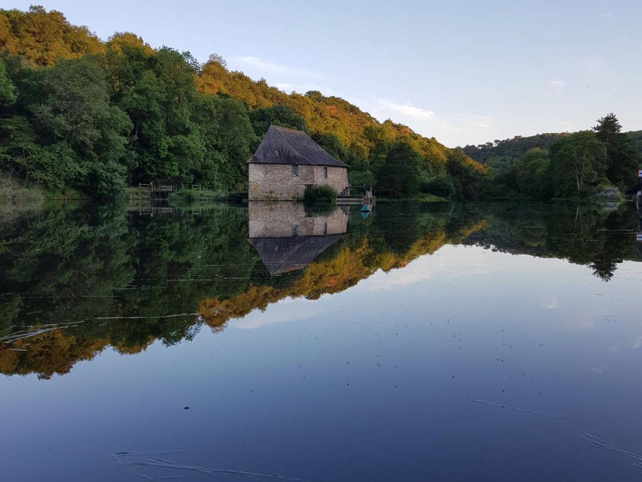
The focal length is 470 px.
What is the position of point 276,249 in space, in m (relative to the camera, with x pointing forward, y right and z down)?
(13.43, -1.26, 0.23)

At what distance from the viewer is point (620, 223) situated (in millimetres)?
23578

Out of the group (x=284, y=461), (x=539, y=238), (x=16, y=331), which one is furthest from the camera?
(x=539, y=238)

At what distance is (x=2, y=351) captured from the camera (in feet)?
17.7

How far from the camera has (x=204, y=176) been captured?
55406 mm

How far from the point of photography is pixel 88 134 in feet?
124

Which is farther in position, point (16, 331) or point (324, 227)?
point (324, 227)

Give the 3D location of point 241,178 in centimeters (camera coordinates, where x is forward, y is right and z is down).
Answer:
(6231, -1047, -829)

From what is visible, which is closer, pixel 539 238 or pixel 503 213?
pixel 539 238

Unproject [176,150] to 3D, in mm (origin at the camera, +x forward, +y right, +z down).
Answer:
(48719, -14932, -9329)

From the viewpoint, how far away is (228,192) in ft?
169

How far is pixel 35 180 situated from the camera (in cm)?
3662

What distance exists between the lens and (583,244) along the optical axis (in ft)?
49.4

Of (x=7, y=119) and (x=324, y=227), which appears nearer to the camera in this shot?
(x=324, y=227)

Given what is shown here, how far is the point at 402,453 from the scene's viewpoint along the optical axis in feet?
11.1

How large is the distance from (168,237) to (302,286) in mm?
8357

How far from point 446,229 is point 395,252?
8232mm

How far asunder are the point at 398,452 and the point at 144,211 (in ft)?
96.2

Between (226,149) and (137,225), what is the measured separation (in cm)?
4131

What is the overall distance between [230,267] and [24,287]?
3929 millimetres

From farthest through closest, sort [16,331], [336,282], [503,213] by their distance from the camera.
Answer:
[503,213] → [336,282] → [16,331]

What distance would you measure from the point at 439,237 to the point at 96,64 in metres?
35.7

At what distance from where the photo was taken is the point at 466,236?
18.0 metres
